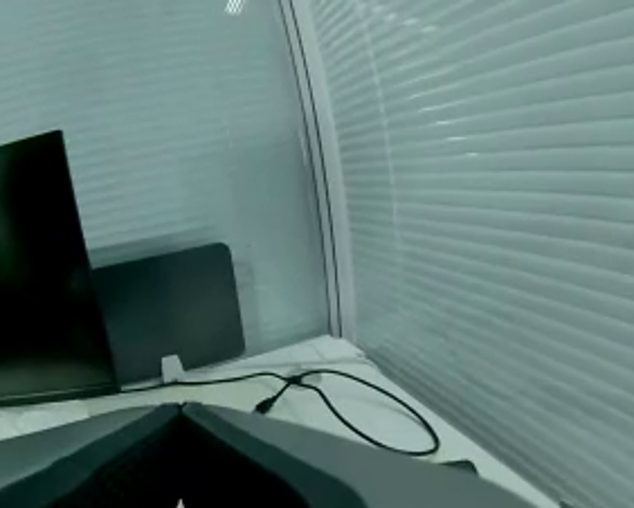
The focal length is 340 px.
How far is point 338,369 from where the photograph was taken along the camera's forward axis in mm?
632

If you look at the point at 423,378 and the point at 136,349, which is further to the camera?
the point at 423,378

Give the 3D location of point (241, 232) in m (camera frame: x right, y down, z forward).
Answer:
(-0.143, -0.041, 0.652)

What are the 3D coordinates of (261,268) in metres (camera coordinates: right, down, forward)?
(-0.108, 0.030, 0.684)

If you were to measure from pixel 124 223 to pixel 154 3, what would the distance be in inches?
17.04

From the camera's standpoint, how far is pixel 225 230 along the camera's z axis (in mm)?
637

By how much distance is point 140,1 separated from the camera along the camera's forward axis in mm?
480

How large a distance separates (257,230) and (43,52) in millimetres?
536

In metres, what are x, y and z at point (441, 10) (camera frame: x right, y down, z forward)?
(0.180, -0.299, 0.395)

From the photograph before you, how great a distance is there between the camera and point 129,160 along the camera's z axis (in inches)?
20.69

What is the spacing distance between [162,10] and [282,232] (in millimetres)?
498

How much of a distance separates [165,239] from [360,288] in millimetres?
407

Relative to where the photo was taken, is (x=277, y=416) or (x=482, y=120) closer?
(x=482, y=120)

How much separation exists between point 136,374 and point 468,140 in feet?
2.151

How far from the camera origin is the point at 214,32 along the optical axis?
56.0 centimetres

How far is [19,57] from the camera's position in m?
0.388

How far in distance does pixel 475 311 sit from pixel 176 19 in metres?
0.696

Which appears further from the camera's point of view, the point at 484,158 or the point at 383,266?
the point at 383,266

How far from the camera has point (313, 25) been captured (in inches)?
24.59

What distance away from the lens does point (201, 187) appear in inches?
23.57

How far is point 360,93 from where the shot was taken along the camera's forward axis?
0.582m
